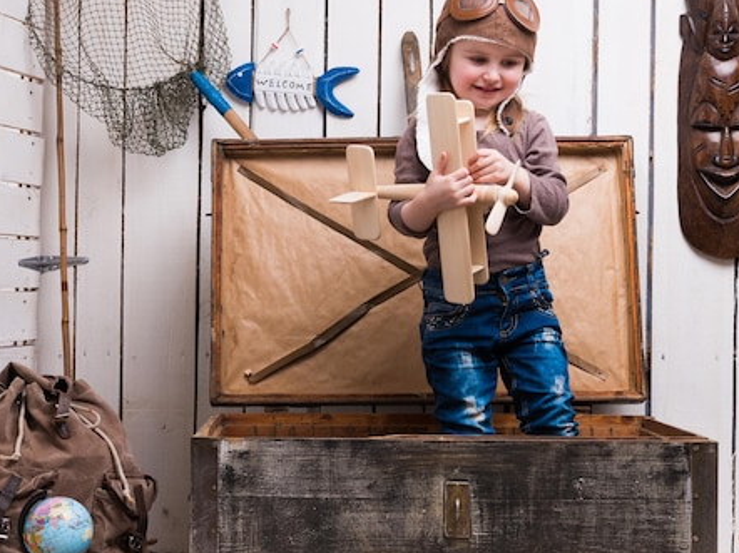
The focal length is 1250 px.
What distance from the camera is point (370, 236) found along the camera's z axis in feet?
7.56

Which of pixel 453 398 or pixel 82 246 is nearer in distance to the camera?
pixel 453 398

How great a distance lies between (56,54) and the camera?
2.91 m

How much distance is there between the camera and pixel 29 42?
3.03 meters

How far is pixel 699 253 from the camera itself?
2.86 meters

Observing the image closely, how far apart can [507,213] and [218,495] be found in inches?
30.5

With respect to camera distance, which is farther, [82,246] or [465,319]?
[82,246]

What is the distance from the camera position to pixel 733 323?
2854 millimetres

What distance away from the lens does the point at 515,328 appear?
2.44 meters

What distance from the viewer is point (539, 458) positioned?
2192mm

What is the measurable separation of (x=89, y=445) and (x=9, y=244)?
599 millimetres

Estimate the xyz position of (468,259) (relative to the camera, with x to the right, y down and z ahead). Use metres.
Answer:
(0.18, -0.03, 2.24)

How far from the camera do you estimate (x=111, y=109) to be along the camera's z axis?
2951mm

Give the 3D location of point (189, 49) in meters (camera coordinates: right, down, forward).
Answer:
(-0.43, -0.54, 2.97)

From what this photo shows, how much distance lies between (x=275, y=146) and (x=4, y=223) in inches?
26.0

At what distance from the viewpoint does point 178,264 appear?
3.05m

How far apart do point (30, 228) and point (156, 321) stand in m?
0.38

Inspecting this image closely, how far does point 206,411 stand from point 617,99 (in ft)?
4.05

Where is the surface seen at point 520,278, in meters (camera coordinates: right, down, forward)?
(0.30, 0.00, 2.45)

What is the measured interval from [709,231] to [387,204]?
2.43ft
